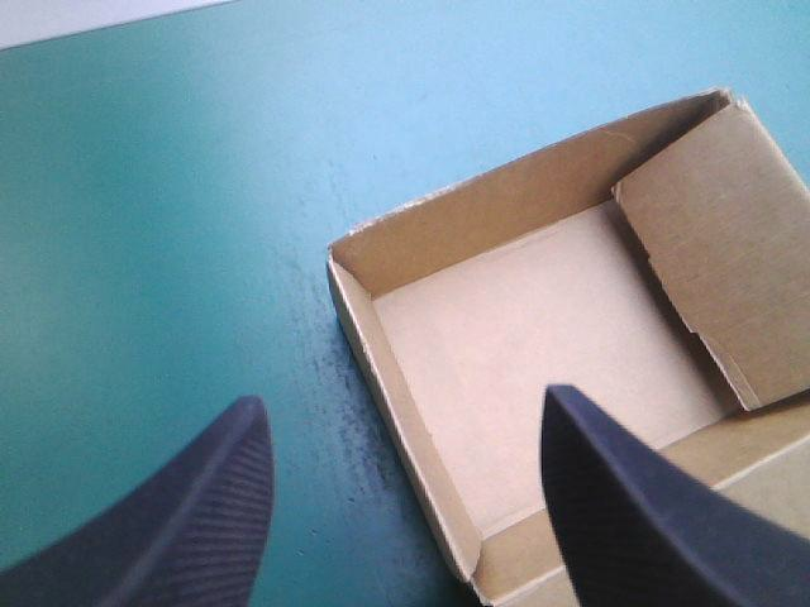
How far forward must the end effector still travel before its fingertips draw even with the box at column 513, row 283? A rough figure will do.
33 cm
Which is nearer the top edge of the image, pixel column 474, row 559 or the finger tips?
the finger tips
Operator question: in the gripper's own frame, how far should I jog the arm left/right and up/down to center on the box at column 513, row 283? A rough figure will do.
right 9 cm; down 10 cm
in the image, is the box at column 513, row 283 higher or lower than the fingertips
higher
